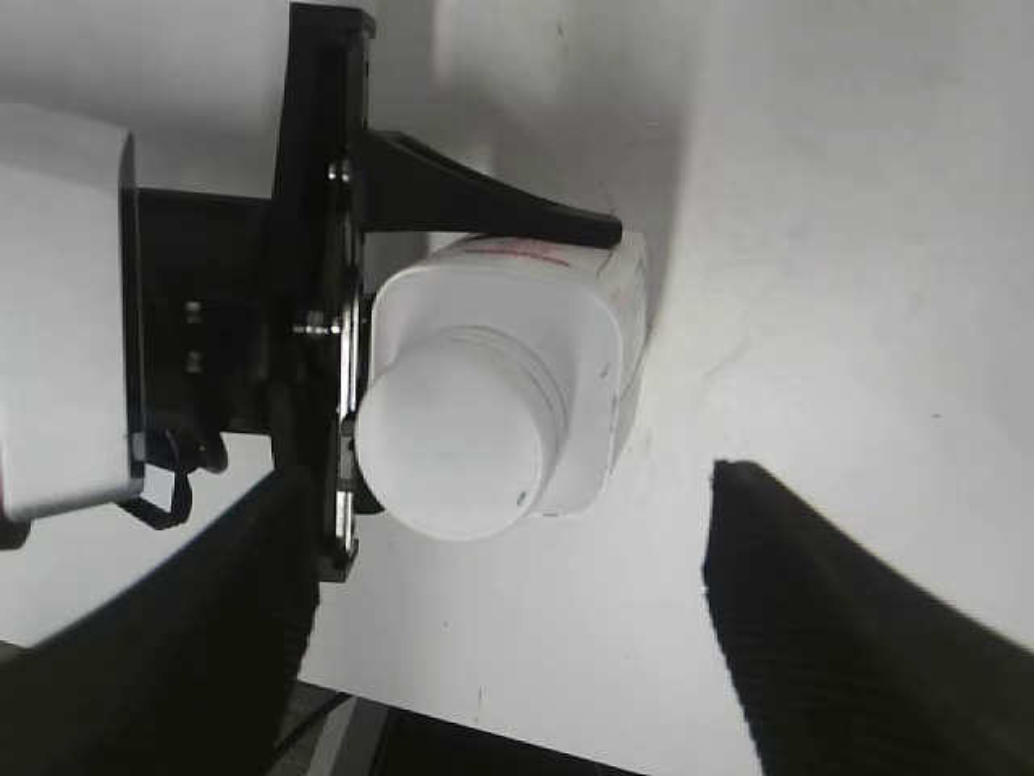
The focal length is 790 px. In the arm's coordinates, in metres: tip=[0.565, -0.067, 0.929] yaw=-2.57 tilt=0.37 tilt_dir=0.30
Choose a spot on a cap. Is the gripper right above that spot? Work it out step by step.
Cap: pixel (458, 432)
Going straight down, the gripper lands at: (604, 391)
Offset right in the picture: about -0.022 m
Offset up in the picture: about -0.001 m
Picture right, in the arm's axes = (cos(yaw), sin(yaw)) = (cos(-2.57), sin(-2.57)) = (-0.841, -0.541)
Picture up, in the arm's axes = (-sin(yaw), cos(yaw)) = (0.541, -0.841)
Move = offset right * picture right + offset up * picture up = -0.022 * (-0.841, -0.541) + (-0.001) * (0.541, -0.841) = (0.018, 0.013) m
Target = tip + move = (0.565, -0.067) + (0.018, 0.013) = (0.583, -0.054) m
Length of the move = sqrt(0.018^2 + 0.013^2) = 0.022 m
Lined up (within 0.02 m)? 0.022 >= 0.02, so no
